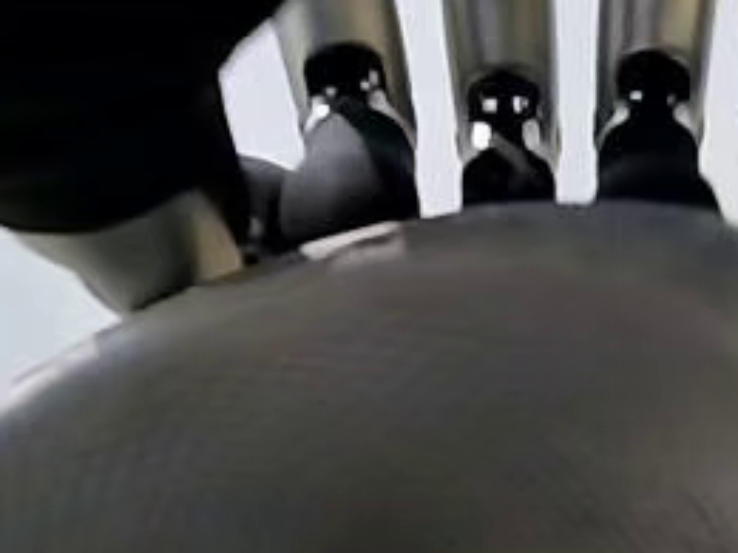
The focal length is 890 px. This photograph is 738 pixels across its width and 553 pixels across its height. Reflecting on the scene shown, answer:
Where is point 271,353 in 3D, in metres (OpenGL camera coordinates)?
(-0.008, -0.006, -0.074)

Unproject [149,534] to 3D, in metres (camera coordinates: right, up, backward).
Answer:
(-0.018, -0.022, -0.076)

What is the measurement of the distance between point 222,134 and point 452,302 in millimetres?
25

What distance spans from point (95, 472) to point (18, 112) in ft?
0.094

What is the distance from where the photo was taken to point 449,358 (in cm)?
7.7

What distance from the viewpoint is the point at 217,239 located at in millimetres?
81

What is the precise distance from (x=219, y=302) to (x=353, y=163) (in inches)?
1.27

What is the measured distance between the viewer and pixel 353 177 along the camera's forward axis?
0.097 meters

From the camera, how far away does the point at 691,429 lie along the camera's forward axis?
0.080 m

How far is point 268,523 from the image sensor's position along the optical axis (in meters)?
0.082

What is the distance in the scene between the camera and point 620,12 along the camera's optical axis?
11.4 centimetres

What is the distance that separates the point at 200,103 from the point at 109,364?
22mm

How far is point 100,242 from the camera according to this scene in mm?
77

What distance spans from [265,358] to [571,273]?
0.085ft

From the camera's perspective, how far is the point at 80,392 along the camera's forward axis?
2.85 inches

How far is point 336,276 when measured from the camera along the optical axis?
0.238 feet

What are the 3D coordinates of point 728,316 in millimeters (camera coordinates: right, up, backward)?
(30, -3, -71)

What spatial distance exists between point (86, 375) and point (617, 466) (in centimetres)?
4.9
